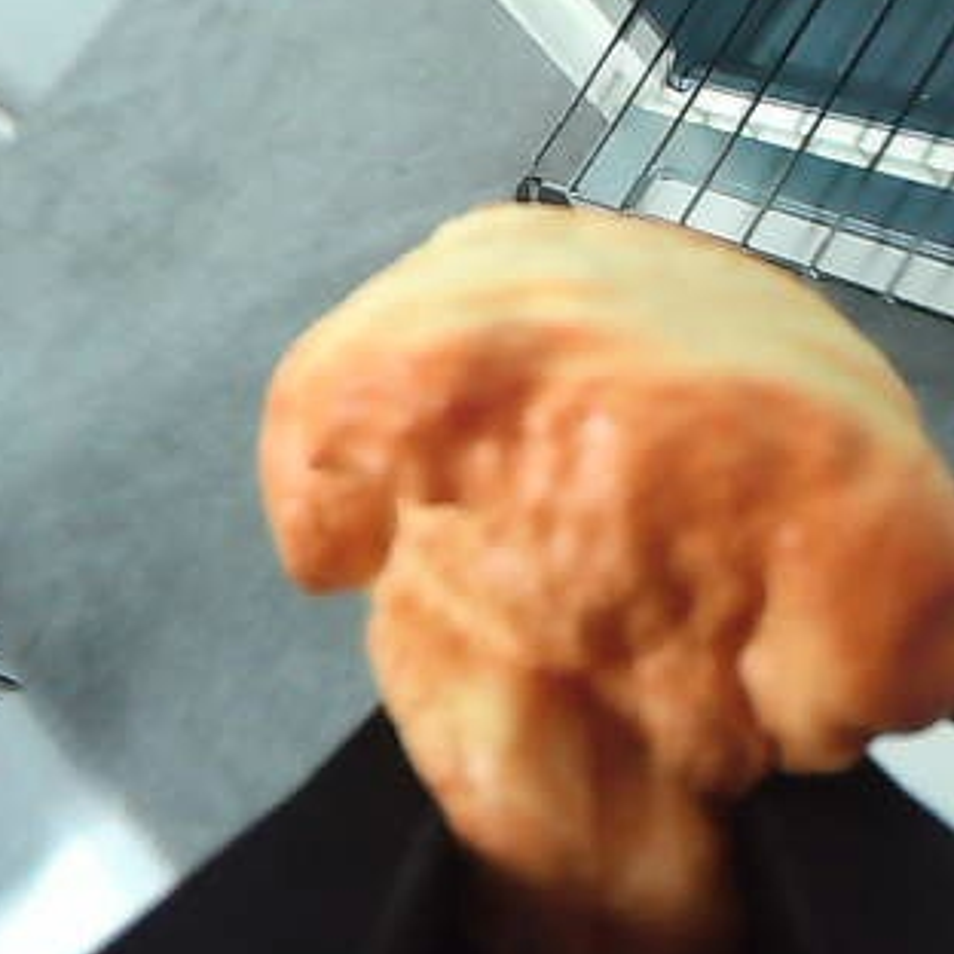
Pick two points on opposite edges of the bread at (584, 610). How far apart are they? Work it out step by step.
Physical span ≈ 3.8 cm
Endpoints: (393, 720), (918, 419)
Apparent span = √((918 - 393)² + (720 - 419)²) = 605 px
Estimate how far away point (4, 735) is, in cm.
53.5
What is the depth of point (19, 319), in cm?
70.2
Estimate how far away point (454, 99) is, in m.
0.60
